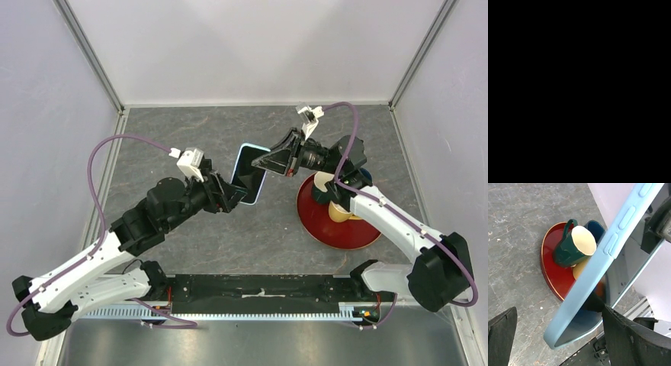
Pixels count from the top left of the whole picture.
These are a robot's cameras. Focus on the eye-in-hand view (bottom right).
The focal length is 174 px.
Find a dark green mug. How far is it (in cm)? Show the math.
Location: (570, 249)
Opposite edges: (565, 267), (585, 227)
Size in the image = sqrt((585 - 565)^2 + (267 - 227)^2) = 45 px
Real size: about 12.2 cm
Depth = focal length * real size / size in the image = 174 * 12.2 / 45 = 47.2 cm
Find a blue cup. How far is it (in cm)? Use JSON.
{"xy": [598, 227], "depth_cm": 55.3}
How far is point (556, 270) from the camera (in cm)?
50.6
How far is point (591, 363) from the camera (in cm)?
49.1
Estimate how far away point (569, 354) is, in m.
0.461
